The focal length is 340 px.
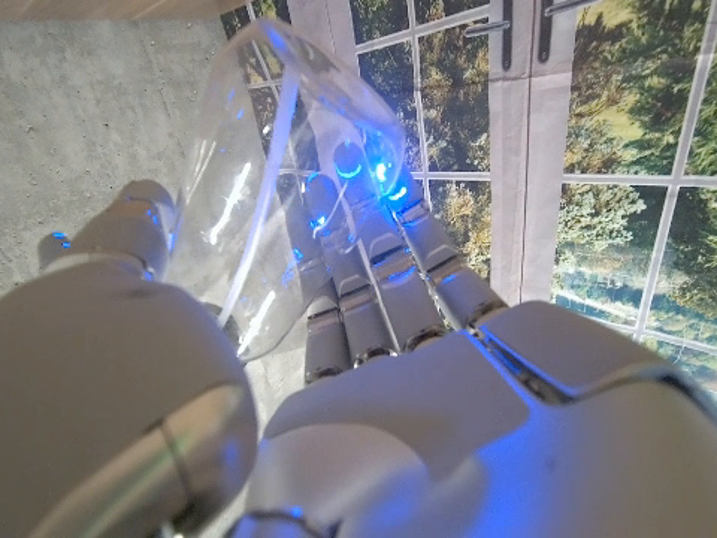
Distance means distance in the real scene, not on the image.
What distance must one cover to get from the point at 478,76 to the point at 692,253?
33.1 cm

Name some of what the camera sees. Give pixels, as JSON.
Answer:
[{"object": "clear spray bottle", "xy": [266, 165]}]

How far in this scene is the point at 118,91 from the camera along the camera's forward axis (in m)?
0.647

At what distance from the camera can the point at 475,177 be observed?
1.730ft

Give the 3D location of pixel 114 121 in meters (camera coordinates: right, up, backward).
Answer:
(-0.464, 0.257, -0.651)

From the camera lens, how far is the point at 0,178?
558 millimetres

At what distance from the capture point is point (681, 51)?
1.094ft

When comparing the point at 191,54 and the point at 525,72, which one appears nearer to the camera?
the point at 525,72

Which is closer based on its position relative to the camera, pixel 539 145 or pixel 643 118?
pixel 643 118

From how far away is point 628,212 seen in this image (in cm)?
41.4

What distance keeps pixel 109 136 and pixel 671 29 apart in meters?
0.846

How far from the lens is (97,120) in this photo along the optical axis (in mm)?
632

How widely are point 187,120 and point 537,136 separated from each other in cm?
69.4

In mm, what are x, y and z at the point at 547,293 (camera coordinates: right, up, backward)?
(301, -36, -525)

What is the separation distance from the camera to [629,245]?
0.427 metres

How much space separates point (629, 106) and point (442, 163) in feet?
0.803

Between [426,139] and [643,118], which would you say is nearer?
[643,118]

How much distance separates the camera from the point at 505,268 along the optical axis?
55.7 cm
